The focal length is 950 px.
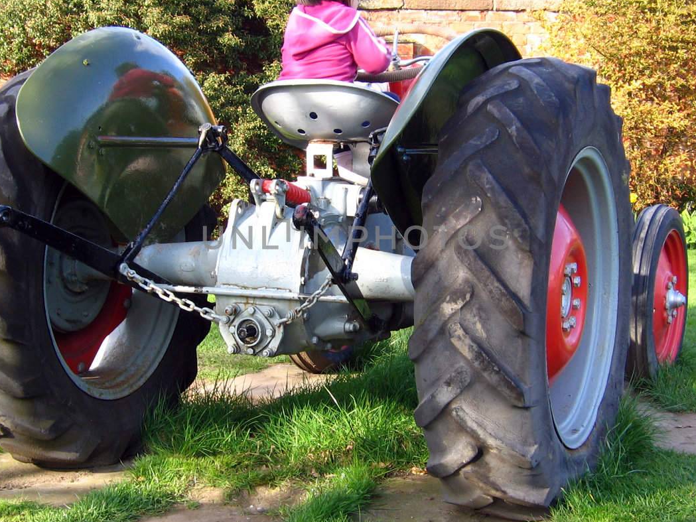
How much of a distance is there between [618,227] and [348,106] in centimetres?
108

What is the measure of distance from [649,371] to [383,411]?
1428mm

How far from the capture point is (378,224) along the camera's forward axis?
3.58 metres

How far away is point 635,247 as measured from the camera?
4399 millimetres

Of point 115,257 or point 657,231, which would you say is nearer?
point 115,257

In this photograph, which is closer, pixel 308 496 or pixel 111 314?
pixel 308 496

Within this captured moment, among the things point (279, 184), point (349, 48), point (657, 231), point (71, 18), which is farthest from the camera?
point (71, 18)

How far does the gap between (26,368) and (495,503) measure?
147 cm

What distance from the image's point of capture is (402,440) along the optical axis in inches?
134

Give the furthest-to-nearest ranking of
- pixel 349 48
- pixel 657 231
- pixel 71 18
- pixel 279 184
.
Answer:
pixel 71 18 > pixel 657 231 > pixel 349 48 > pixel 279 184

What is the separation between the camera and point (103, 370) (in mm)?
3459

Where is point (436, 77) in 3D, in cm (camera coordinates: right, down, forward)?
(26, -54, 278)

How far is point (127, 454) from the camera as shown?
340cm

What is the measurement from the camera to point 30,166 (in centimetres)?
305

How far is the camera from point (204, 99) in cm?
352

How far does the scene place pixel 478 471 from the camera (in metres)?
2.53

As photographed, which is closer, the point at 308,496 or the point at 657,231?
the point at 308,496

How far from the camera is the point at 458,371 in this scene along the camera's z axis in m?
2.51

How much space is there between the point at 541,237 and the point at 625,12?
862cm

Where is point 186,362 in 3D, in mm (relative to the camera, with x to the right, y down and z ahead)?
(-628, 393, 3704)

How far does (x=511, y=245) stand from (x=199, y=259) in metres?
1.14

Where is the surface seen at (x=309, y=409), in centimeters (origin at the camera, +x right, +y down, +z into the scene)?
(-14, 55, 354)

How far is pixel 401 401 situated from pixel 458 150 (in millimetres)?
1474
